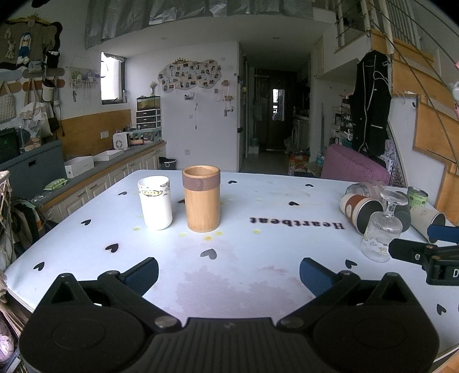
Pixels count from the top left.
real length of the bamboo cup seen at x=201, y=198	135 mm
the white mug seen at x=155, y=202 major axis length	113 mm
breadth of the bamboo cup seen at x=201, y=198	67 mm
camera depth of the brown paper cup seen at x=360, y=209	387 mm
